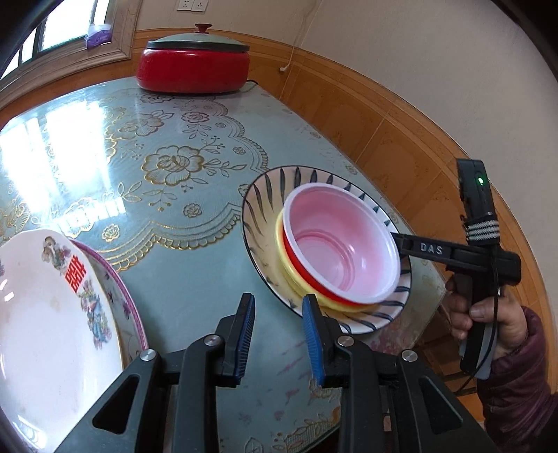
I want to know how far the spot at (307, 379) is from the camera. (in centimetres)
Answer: 15.8 centimetres.
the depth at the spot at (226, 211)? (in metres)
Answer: 0.235 metres.
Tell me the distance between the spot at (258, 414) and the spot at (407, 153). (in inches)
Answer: 44.5 inches.
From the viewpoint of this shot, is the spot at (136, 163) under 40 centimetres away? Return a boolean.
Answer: True
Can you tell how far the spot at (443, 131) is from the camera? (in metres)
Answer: 0.651 metres.
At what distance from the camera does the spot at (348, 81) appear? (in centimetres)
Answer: 93.5 centimetres.
